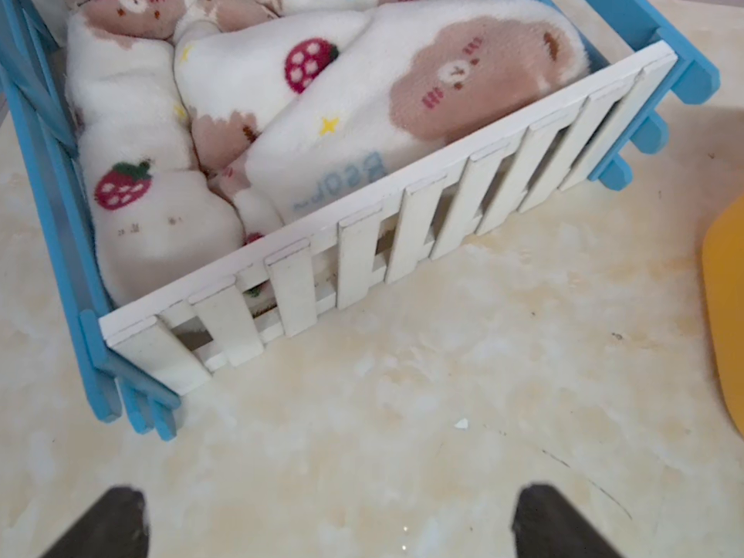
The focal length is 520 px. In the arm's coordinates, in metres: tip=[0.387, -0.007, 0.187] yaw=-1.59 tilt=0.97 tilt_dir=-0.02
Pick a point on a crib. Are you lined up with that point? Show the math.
Crib: at (153, 349)
Spot straight below the gripper: (322, 522)
Error right in the image ~ -0.067 m
Error up in the image ~ 0.057 m
Image right, in the arm's axes = (cos(yaw), sin(yaw)) = (cos(-1.59), sin(-1.59)) = (-0.019, -1.000)
Image up, in the arm's axes = (-sin(yaw), cos(yaw)) = (1.000, -0.019)
Move = error right * image right + error up * image up = -0.067 * (-0.019, -1.000) + 0.057 * (1.000, -0.019) = (0.058, 0.066) m
Target = tip + move = (0.387, -0.007) + (0.058, 0.066) = (0.445, 0.059) m
Length of the move = sqrt(0.058**2 + 0.066**2) = 0.088 m
Lined up (within 0.02 m)? 0.088 >= 0.02, so no
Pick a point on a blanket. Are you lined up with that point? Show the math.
Blanket: at (287, 49)
Spot straight below the gripper: (322, 522)
Error right in the image ~ -0.019 m
Error up in the image ~ 0.210 m
Image right, in the arm's axes = (cos(yaw), sin(yaw)) = (cos(-1.59), sin(-1.59)) = (-0.019, -1.000)
Image up, in the arm's axes = (-sin(yaw), cos(yaw)) = (1.000, -0.019)
Move = error right * image right + error up * image up = -0.019 * (-0.019, -1.000) + 0.210 * (1.000, -0.019) = (0.210, 0.015) m
Target = tip + move = (0.387, -0.007) + (0.210, 0.015) = (0.597, 0.008) m
Length of the move = sqrt(0.210**2 + 0.015**2) = 0.211 m
Lined up (within 0.02 m)? 0.211 >= 0.02, so no
